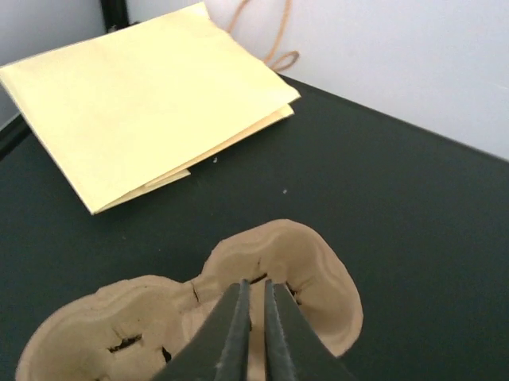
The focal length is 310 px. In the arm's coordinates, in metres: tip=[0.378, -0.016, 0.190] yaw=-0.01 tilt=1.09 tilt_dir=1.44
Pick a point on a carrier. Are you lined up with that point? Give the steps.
Carrier: at (309, 262)
Where the gripper would land if it went straight down: (207, 368)
Offset right in the picture: about 0.067 m
Offset up in the picture: about 0.069 m
Picture right, in the arm's axes = (cos(yaw), sin(yaw)) = (cos(-0.01), sin(-0.01)) = (1.000, -0.010)
Picture up, in the arm's axes = (-sin(yaw), cos(yaw)) = (0.010, 1.000)
Move = offset right * picture right + offset up * picture up = 0.067 * (1.000, -0.010) + 0.069 * (0.010, 1.000) = (0.068, 0.068) m
Target = tip + move = (0.378, -0.016) + (0.068, 0.068) = (0.446, 0.052) m
Length of the move = sqrt(0.068^2 + 0.068^2) = 0.096 m
Lined up (within 0.02 m)? 0.096 >= 0.02, so no
